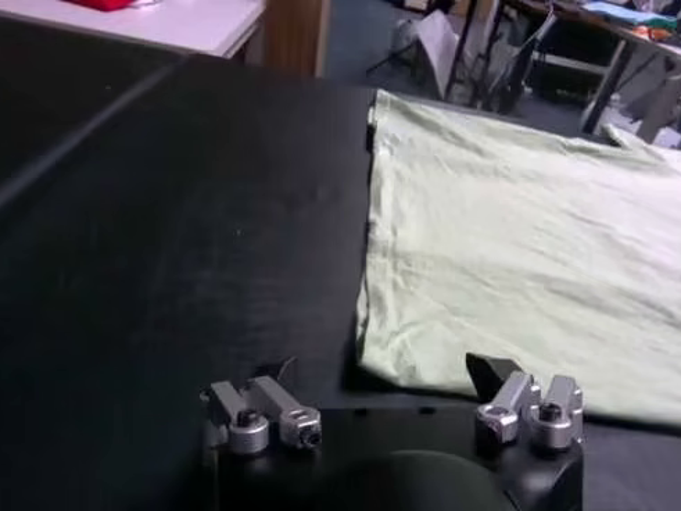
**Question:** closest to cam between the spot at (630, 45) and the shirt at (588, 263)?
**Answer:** The shirt at (588, 263), by the look of it.

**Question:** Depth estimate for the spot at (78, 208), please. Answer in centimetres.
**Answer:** The depth is 32 centimetres.

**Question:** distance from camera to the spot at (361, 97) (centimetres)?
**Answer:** Roughly 56 centimetres from the viewpoint.

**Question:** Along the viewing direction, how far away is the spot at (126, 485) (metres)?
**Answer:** I'd say 0.19 metres.

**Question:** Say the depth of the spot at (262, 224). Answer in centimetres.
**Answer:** Looks like 34 centimetres.

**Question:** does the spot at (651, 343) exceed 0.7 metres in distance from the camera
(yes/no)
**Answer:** No

